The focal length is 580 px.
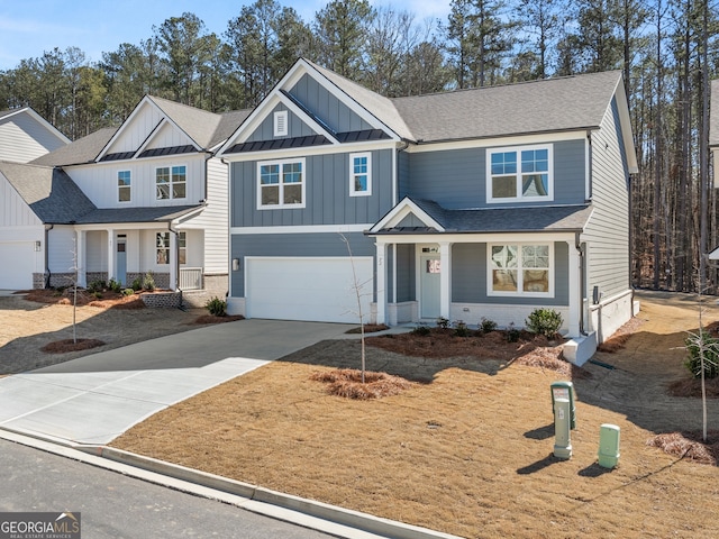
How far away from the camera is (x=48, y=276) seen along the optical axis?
25.9 meters

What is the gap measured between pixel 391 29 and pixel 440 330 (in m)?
28.6

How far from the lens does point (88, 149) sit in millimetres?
30594

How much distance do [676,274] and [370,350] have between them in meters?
30.0

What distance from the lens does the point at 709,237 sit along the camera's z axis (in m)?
40.6

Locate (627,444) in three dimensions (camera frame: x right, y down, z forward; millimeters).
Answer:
(3800, 2478, 8188)

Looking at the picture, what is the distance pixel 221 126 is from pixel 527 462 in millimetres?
24845

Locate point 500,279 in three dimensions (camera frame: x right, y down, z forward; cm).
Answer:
(414, 28, 1694)

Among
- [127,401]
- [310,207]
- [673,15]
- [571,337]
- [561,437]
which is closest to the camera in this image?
[561,437]

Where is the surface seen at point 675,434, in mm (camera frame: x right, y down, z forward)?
(4601, 2394, 8398)

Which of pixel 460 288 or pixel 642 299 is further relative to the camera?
pixel 642 299

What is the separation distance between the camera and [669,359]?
51.0 ft

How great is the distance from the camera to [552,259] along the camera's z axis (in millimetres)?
16188

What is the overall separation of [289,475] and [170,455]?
1865 mm

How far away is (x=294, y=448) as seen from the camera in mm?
7832

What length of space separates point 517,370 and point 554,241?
545cm

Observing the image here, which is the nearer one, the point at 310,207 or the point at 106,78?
the point at 310,207

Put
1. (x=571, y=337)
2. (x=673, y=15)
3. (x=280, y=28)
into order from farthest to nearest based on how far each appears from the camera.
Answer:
(x=280, y=28), (x=673, y=15), (x=571, y=337)

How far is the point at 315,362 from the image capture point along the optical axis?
1291 centimetres

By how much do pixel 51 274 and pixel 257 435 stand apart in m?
21.6

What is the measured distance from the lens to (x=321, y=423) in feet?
28.8

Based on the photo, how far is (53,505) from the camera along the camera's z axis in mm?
6266
